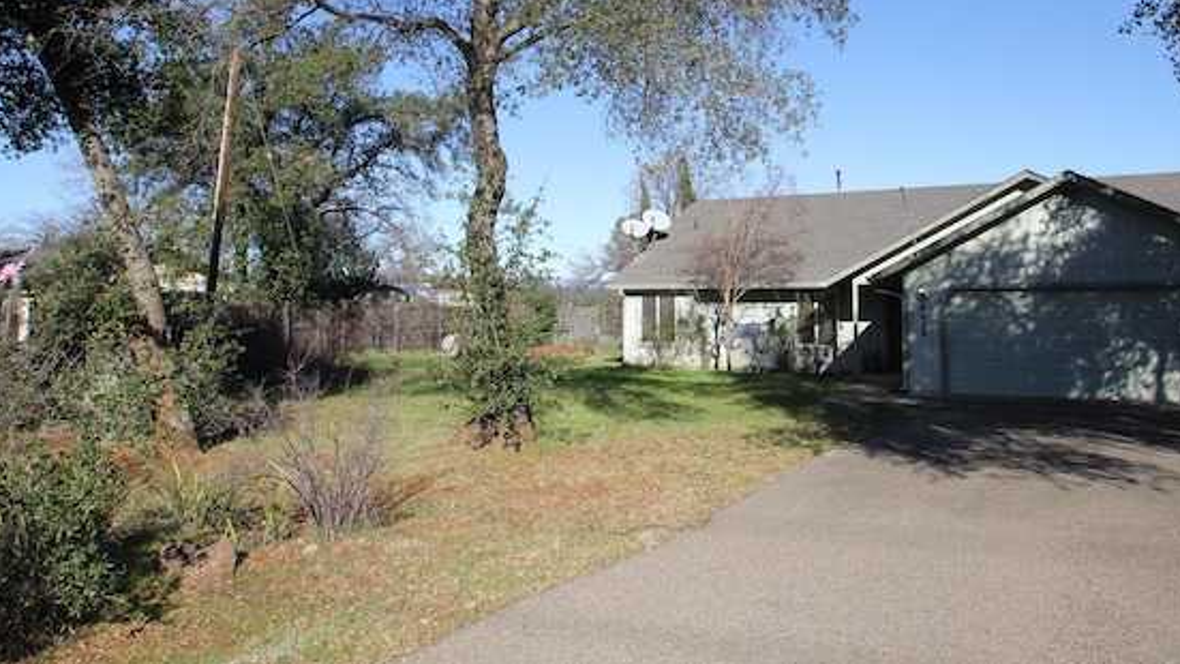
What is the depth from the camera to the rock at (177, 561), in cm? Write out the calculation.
Edges: (156, 555), (203, 555)
True size parallel to the image plane ≈ 34.9 cm
Apparent size = 203 - 156 = 47 px
Focal length ≈ 990 px
Distance from the camera = focal length × true size / apparent size = 990 × 34.9 / 47 = 735.1 cm
